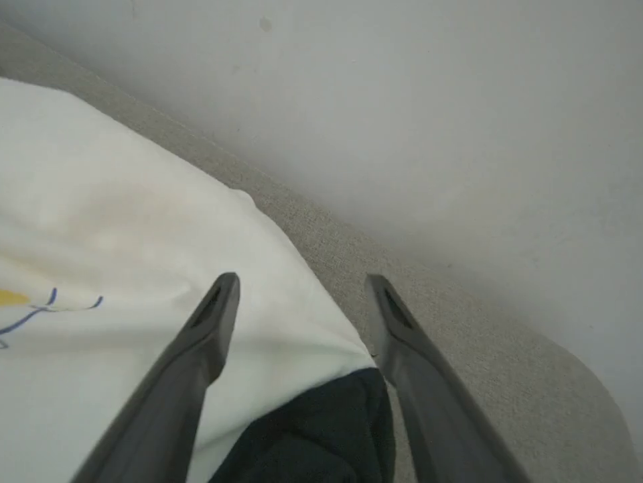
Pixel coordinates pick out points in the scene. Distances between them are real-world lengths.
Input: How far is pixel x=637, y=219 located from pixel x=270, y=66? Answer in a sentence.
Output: The 3D distance between pixel x=637, y=219 and pixel x=270, y=66 comes to 0.320 m.
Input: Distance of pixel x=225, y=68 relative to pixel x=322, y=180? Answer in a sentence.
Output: From pixel x=322, y=180 to pixel x=225, y=68 it is 0.138 m.
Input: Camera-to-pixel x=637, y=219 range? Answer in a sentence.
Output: Along the camera's viewing axis, pixel x=637, y=219 is 0.267 m out.
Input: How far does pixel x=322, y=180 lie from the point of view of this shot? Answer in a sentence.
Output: The z-distance from the camera to pixel x=322, y=180 is 0.347 m.
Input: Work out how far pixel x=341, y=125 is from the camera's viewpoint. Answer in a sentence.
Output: The distance from the camera to pixel x=341, y=125 comes out to 0.292 m.
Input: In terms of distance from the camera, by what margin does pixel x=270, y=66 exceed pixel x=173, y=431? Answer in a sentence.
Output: In this image, pixel x=270, y=66 is behind pixel x=173, y=431 by roughly 0.211 m.
